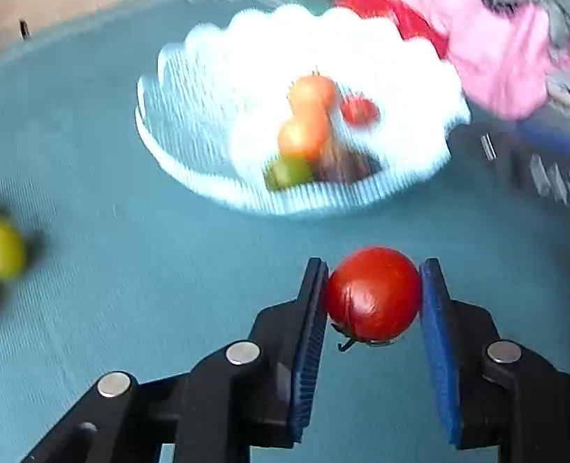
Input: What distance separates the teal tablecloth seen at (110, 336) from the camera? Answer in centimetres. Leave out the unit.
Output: 22
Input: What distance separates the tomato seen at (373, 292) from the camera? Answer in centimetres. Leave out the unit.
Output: 11
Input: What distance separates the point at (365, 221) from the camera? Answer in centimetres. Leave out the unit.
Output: 27
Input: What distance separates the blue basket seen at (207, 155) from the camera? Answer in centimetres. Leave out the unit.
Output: 28
